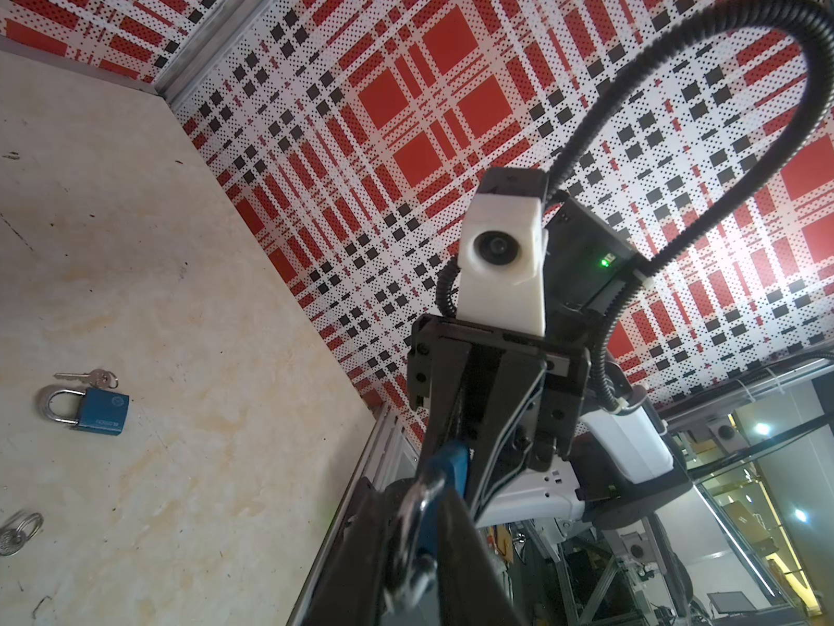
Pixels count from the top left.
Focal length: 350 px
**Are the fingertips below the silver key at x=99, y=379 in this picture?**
yes

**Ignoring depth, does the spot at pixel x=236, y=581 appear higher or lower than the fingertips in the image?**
lower

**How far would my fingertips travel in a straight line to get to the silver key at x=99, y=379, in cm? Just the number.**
40.2

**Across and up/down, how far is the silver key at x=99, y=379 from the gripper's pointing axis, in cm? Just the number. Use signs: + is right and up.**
[-30.7, -12.7]

